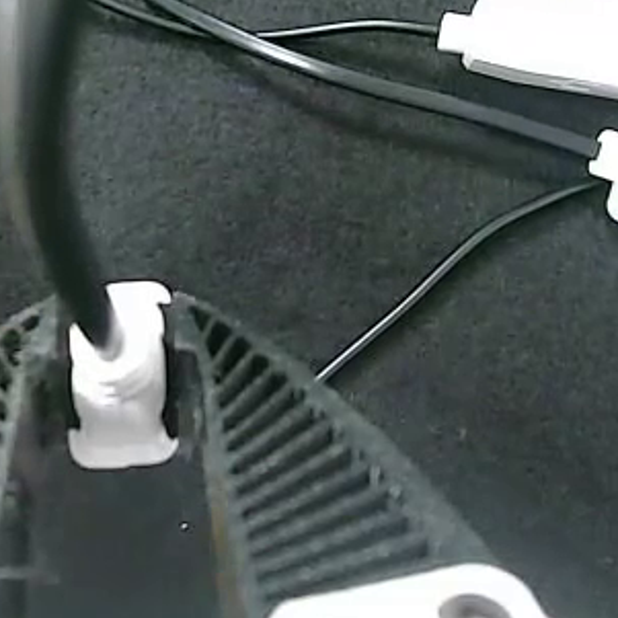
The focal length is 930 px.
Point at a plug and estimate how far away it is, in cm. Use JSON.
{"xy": [120, 387], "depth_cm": 12.3}
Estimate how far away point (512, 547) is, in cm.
20.8
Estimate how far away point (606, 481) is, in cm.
21.1
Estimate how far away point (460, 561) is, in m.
0.084
